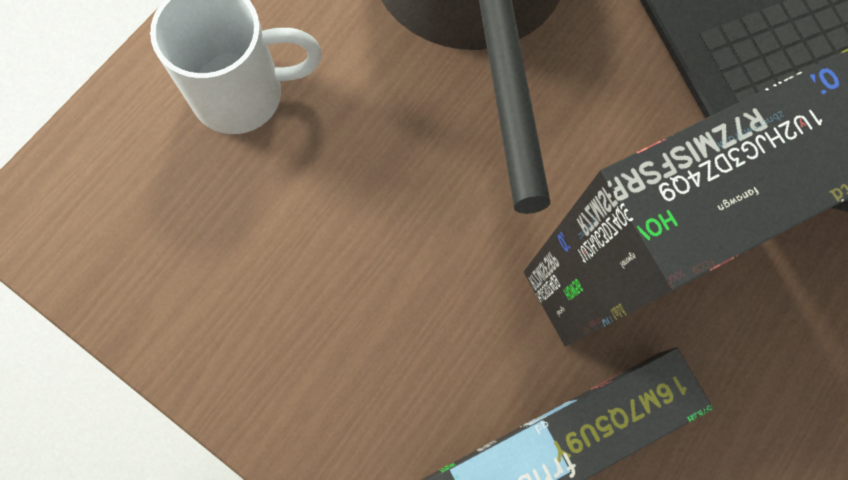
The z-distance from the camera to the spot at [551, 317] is 20.3 inches.
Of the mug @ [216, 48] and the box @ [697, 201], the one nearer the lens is the box.
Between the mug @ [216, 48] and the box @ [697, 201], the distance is 15.3 inches.
